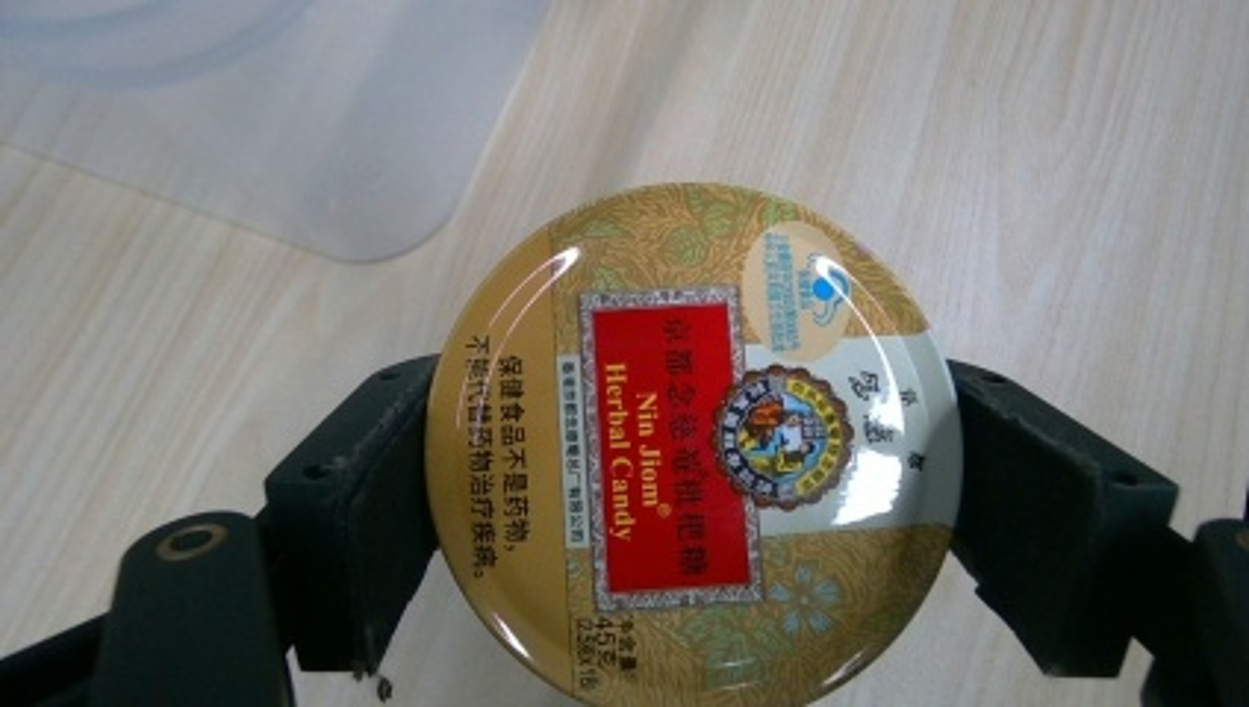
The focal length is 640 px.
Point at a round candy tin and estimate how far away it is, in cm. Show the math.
Pixel: (696, 452)
Edges: (428, 443), (958, 443)
Span in pixels = 958 - 428 = 530 px
Actual span ≈ 6.4 cm
Depth = focal length × actual span / span in pixels = 640 × 6.4 / 530 = 7.7 cm
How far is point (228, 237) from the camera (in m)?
0.188
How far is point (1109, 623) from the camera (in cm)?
6.7
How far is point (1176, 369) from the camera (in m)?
0.175
